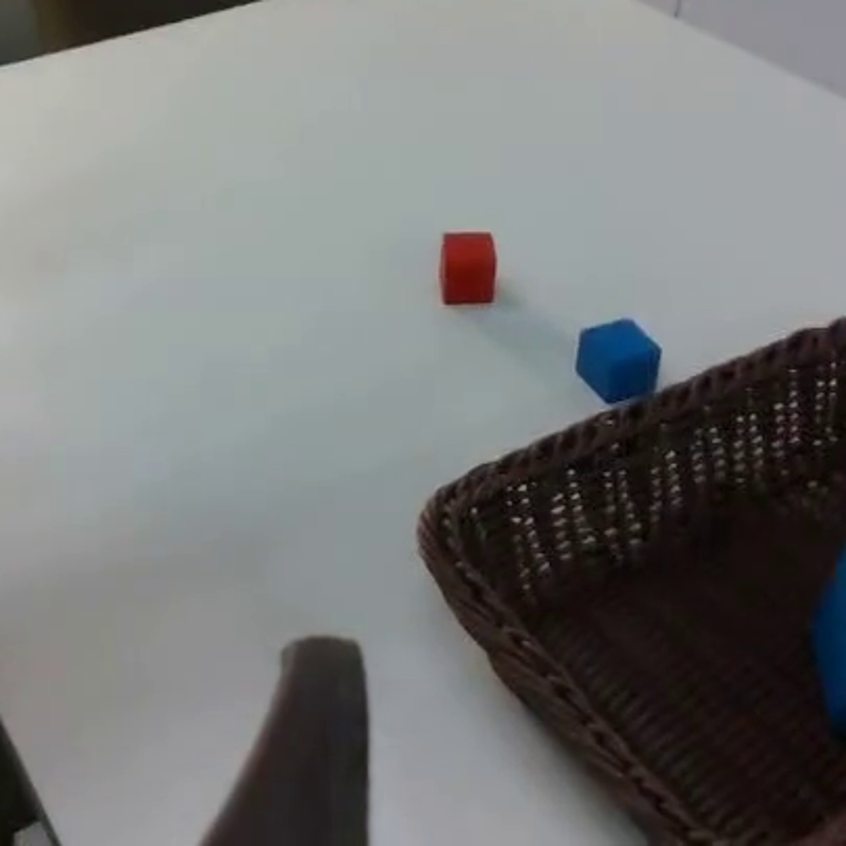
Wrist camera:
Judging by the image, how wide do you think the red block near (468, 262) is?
About 3.0 centimetres.
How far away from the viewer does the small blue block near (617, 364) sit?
The camera is 63.2 centimetres from the small blue block near (617, 364).
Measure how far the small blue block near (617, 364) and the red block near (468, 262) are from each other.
Around 11.2 centimetres.
